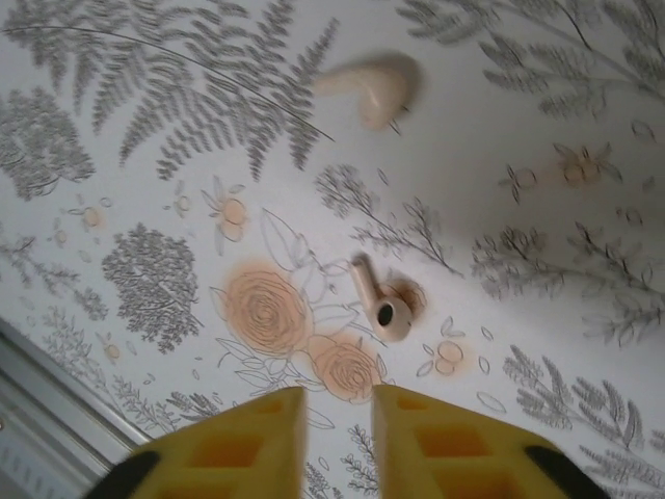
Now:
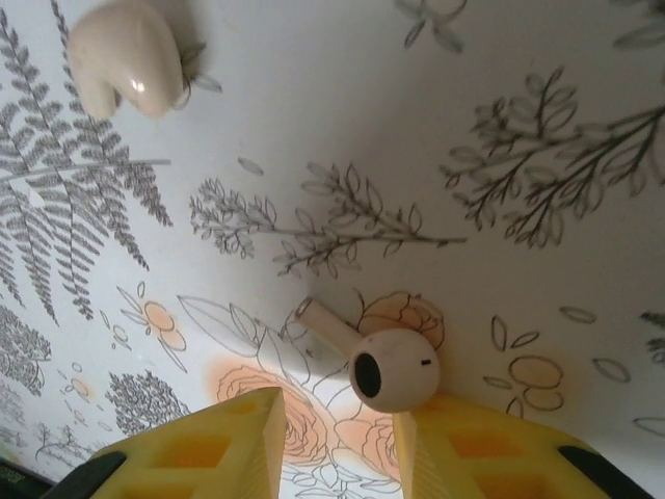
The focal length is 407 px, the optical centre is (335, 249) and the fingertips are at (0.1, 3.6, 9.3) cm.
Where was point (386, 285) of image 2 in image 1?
[409, 274]
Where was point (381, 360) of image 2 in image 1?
[395, 309]
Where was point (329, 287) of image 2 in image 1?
[377, 259]
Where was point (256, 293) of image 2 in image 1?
[325, 237]
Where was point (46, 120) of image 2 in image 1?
[262, 57]
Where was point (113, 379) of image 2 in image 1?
[138, 229]
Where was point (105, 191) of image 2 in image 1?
[268, 122]
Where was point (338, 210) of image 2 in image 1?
[413, 226]
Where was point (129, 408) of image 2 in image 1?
[132, 254]
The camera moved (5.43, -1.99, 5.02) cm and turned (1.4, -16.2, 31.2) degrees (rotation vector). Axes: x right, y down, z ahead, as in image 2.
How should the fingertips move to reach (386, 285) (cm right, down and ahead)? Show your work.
Same point in image 1: (409, 274)
Lens distortion: small
With the camera's turn undone = (409, 274) rotated by (-1.4, 16.2, -31.2) degrees = (537, 207)
Disparity in x = 537 - 386 = 151 px
Pixels from centre = 537 - 335 = 202 px
Depth = (focal length · move right - pixels from centre · move ahead) / disparity = (407 · 5.43 - 202 · 5.02) / 151 = (2210.01 - 1014.04) / 151 = 1195.97 / 151 = 7.9 cm
Right of the camera = (x - centre x) · depth / focal length = (386 - 335) · 7.9 / 407 = 1.0 cm
Down from the camera = (y - centre y) · depth / focal length = (285 - 249) · 7.9 / 407 = 0.7 cm
Offset = (right, down, depth) - fingertips = (1.0, 0.7, 7.9) - (0.1, 3.6, 9.3) = (0.9, -2.9, -1.4) cm
Would the fingertips close on that exact spot? no
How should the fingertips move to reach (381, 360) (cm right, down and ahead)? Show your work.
Same point in image 1: (395, 309)
Lens distortion: small
With the camera's turn undone = (395, 309) rotated by (-1.4, 16.2, -31.2) degrees = (544, 248)
Disparity in x = 544 - 381 = 163 px
Pixels from centre = 544 - 335 = 209 px
Depth = (focal length · move right - pixels from centre · move ahead) / disparity = (407 · 5.43 - 209 · 5.02) / 163 = (2210.01 - 1049.18) / 163 = 1160.83 / 163 = 7.1 cm
Right of the camera = (x - centre x) · depth / focal length = (381 - 335) · 7.1 / 407 = 0.8 cm
Down from the camera = (y - centre y) · depth / focal length = (360 - 249) · 7.1 / 407 = 1.9 cm
Offset = (right, down, depth) - fingertips = (0.8, 1.9, 7.1) - (0.1, 3.6, 9.3) = (0.7, -1.7, -2.2) cm
Would the fingertips close on that exact spot? no
